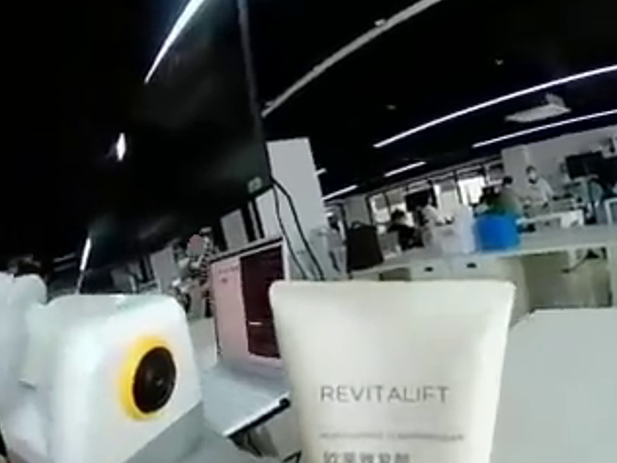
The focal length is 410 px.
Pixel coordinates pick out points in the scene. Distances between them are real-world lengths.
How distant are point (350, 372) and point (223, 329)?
0.825 meters

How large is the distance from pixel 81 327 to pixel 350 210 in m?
5.460

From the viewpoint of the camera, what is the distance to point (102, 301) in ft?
0.402

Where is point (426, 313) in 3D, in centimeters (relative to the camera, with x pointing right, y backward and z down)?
(2.4, -8.1, 1.7)

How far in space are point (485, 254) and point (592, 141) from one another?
10.968 ft

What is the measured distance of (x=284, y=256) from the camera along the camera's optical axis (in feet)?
2.155

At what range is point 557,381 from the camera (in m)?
0.601

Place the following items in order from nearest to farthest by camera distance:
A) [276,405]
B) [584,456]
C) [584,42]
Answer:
1. [584,456]
2. [276,405]
3. [584,42]

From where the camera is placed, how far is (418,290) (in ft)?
0.268

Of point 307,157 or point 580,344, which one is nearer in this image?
point 580,344

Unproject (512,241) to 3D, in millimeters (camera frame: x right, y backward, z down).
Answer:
(1422, -2649, 30)

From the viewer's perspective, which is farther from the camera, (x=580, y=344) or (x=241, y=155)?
(x=580, y=344)

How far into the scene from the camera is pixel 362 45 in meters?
3.249

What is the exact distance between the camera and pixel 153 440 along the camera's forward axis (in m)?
0.116

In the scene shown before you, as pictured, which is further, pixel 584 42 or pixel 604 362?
pixel 584 42

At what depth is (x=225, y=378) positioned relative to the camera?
77.4 cm

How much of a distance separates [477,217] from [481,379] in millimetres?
3062

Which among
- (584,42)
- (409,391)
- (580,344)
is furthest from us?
(584,42)

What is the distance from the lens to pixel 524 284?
2.656 meters

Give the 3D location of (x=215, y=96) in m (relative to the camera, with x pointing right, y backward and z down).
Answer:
(-0.139, -0.566, -0.197)

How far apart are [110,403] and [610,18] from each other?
13.360ft

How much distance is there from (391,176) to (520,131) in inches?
74.76

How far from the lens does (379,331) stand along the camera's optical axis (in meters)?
0.083
